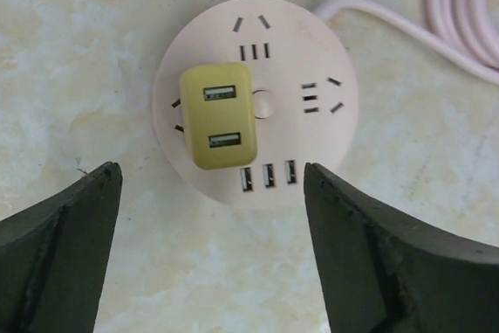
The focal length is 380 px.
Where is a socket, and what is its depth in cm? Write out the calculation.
Pixel: (258, 31)
Opposite edges: (153, 103), (358, 103)
Size in pixels = 358 − 153 = 205 px
True size ≈ 10.7 cm
Depth = focal length × true size / size in pixels = 380 × 10.7 / 205 = 19.8 cm
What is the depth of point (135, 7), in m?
0.206
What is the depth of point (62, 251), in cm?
9.1
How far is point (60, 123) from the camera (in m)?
0.203
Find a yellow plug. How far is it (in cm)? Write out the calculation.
Pixel: (217, 105)
Opposite edges: (213, 65), (223, 166)
Size in pixels = √((223 − 213)² + (166 − 65)²) = 101 px
True size ≈ 3.8 cm
Depth = focal length × true size / size in pixels = 380 × 3.8 / 101 = 14.3 cm
